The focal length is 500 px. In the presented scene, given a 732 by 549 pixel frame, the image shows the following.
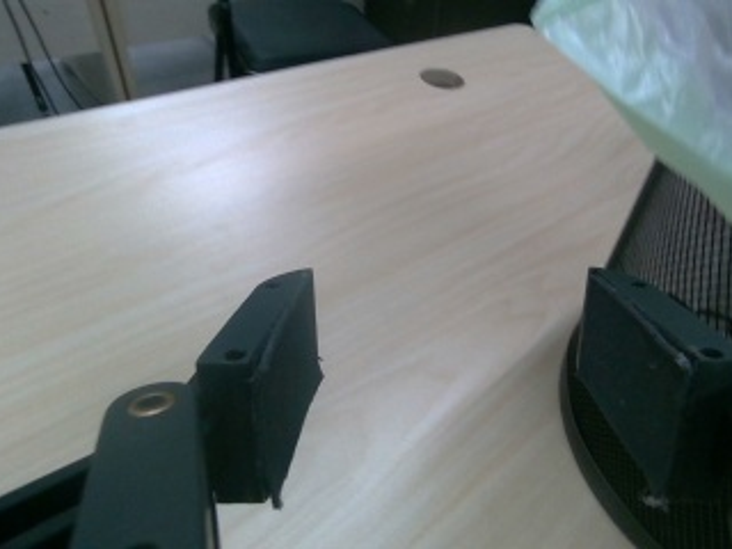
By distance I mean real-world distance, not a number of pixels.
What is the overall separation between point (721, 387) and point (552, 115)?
0.49 metres

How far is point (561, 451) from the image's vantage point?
243 millimetres

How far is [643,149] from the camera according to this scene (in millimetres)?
474

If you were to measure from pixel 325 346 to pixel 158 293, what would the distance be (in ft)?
0.34

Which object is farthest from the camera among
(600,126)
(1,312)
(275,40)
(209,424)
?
(275,40)

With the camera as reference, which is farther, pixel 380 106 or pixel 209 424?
pixel 380 106

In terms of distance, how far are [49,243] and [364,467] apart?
235mm

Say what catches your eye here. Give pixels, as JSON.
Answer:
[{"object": "mesh bin", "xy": [719, 293]}]

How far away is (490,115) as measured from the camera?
48.5cm

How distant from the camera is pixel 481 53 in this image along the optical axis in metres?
0.60

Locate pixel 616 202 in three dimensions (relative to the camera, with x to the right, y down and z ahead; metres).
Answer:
(0.211, -0.061, 0.401)

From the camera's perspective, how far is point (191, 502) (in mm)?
50

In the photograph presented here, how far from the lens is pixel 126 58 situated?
4.617 feet

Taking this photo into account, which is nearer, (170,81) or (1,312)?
(1,312)

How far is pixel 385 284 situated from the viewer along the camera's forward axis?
12.31 inches

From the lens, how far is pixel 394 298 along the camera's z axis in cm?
30.5

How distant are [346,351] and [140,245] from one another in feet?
0.49

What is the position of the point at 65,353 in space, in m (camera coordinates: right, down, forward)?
(-0.152, 0.040, 0.260)
